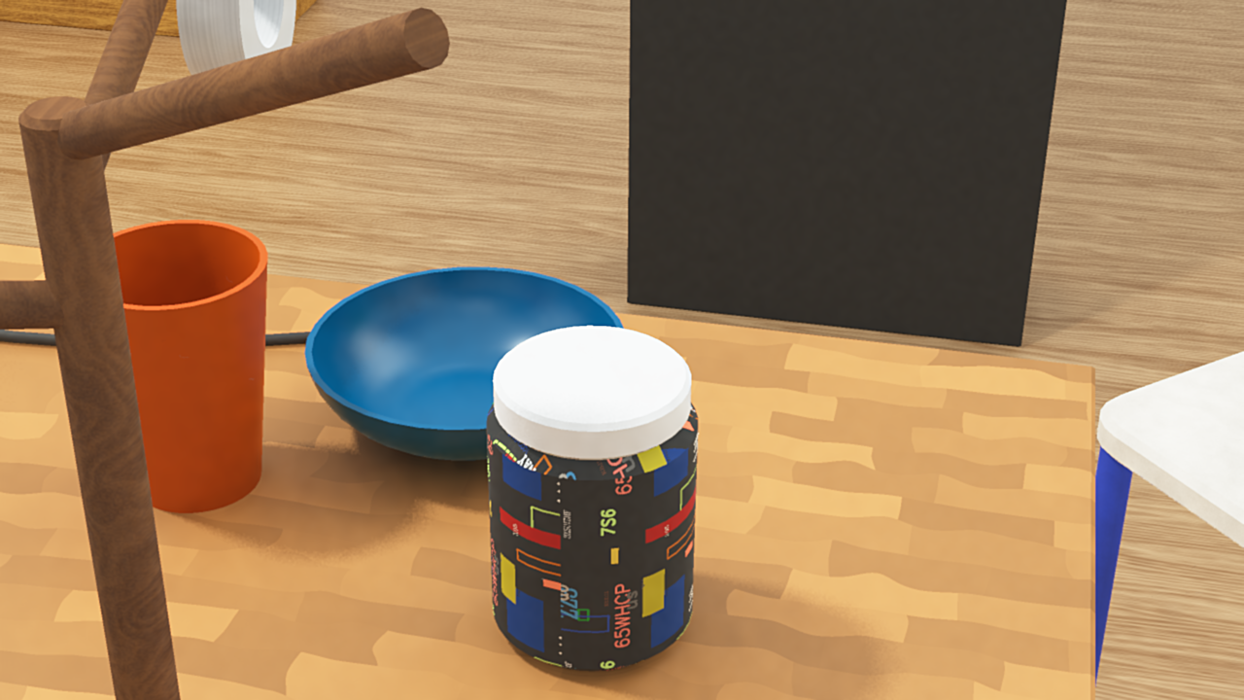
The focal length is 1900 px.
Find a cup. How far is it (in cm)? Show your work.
Position in the image: (196, 357)
Edges: (186, 220), (227, 504)
Span in pixels = sqrt((227 - 186)^2 + (504 - 220)^2) = 287 px
Physical span ≈ 11.9 cm
Distance = focal length * physical span / span in pixels = 1900 * 11.9 / 287 = 78.8 cm
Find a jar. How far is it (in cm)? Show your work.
Position in the image: (592, 497)
Edges: (591, 327), (591, 670)
Span in pixels = 670 - 327 = 343 px
Physical span ≈ 12.5 cm
Distance = focal length * physical span / span in pixels = 1900 * 12.5 / 343 = 69.2 cm
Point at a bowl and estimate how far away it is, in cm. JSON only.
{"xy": [436, 351], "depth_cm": 88.7}
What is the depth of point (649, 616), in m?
0.691
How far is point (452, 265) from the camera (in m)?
2.673
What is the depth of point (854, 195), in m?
2.427
